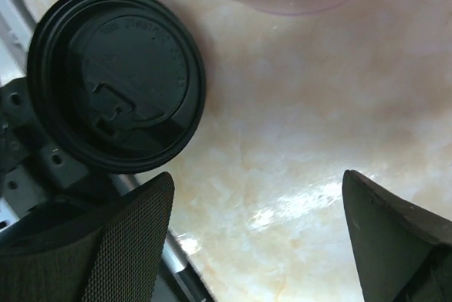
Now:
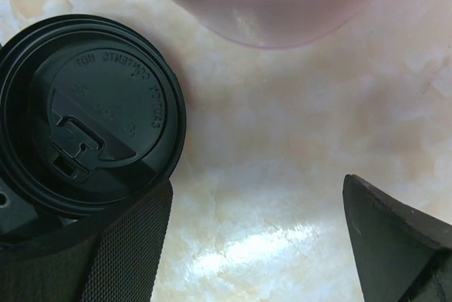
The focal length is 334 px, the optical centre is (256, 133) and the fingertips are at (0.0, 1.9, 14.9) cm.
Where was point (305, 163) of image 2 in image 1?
[324, 108]
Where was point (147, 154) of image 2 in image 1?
[175, 112]
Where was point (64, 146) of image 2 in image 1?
[102, 110]
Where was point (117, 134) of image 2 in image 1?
[146, 95]
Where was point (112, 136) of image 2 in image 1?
[142, 98]
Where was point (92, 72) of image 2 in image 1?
[117, 40]
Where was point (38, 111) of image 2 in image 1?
[77, 80]
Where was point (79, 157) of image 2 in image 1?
[116, 119]
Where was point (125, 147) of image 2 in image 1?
[154, 108]
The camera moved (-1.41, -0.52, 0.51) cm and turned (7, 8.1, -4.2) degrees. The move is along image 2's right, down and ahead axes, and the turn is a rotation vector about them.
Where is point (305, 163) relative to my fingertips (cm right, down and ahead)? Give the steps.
In image 1: (324, 108)
Lens distortion: small
With the camera's turn undone = (324, 108) rotated by (-7, -8.1, 4.2) degrees = (276, 152)
Shift in x = 276 − 305 = -29 px
Pixels from centre = 276 − 256 = 20 px
Depth = (focal length × move right − pixels from centre × move ahead) ÷ shift = (334 × (-1.41) − 20 × 0.51) ÷ (-29) = (-470.94 − 10.2) ÷ (-29) = -481.14 ÷ (-29) = 16.6 cm
Right of the camera = (x − centre x) × depth ÷ focal length = (305 − 256) × 16.6 ÷ 334 = 2.4 cm
Down from the camera = (y − centre y) × depth ÷ focal length = (163 − 133) × 16.6 ÷ 334 = 1.5 cm
From the fingertips = (right, down, depth) − fingertips = (2.4, 1.5, 16.6) − (0.0, 1.9, 14.9) = (2.4, -0.4, 1.7) cm
Would the fingertips close on that exact spot? maybe
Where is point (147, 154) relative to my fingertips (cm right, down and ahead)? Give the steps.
In image 1: (175, 112)
Lens distortion: small
With the camera's turn undone = (175, 112) rotated by (-7, -8.1, 4.2) degrees = (123, 145)
Shift in x = 123 − 147 = -24 px
Pixels from centre = 123 − 256 = -133 px
Depth = (focal length × move right − pixels from centre × move ahead) ÷ shift = (334 × (-1.41) − (-133) × 0.51) ÷ (-24) = (-470.94 − (-67.83)) ÷ (-24) = -403.11 ÷ (-24) = 16.8 cm
Right of the camera = (x − centre x) × depth ÷ focal length = (147 − 256) × 16.8 ÷ 334 = -5.5 cm
Down from the camera = (y − centre y) × depth ÷ focal length = (154 − 133) × 16.8 ÷ 334 = 1.1 cm
From the fingertips = (right, down, depth) − fingertips = (-5.5, 1.1, 16.8) − (0.0, 1.9, 14.9) = (-5.5, -0.8, 1.9) cm
Would the fingertips close on that exact spot? no
